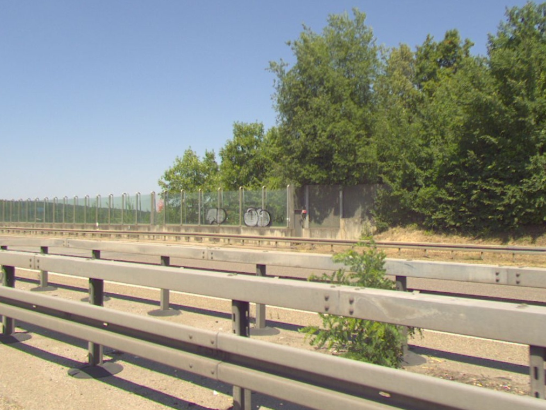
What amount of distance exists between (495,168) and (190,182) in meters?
24.6

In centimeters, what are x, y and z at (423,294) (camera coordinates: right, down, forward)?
(312, 181, 1116)

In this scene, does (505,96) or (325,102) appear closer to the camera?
(505,96)

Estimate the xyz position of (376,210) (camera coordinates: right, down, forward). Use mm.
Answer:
(6079, 307, 31579)

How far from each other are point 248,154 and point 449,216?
15.4 metres

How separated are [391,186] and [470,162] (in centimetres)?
486

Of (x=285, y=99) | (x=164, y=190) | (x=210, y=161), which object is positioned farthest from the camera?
(x=210, y=161)

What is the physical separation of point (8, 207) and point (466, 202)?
4952cm

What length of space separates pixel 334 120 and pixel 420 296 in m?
22.7

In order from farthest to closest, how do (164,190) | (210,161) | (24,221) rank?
1. (24,221)
2. (210,161)
3. (164,190)

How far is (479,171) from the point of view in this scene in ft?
93.0

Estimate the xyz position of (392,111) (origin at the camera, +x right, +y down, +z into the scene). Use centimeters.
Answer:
(759, -575, 3403)

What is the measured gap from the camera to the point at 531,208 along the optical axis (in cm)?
2572

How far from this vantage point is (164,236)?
124 feet

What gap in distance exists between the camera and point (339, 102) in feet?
115

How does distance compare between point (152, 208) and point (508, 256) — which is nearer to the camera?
point (508, 256)

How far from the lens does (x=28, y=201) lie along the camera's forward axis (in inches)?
2215

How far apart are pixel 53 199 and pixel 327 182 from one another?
31.4 metres

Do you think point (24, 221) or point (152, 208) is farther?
point (24, 221)

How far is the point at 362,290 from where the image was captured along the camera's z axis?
38.6 feet

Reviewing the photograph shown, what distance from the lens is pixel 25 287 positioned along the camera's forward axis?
36.9ft

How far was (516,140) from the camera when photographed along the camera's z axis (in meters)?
25.2

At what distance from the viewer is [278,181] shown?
35467 millimetres
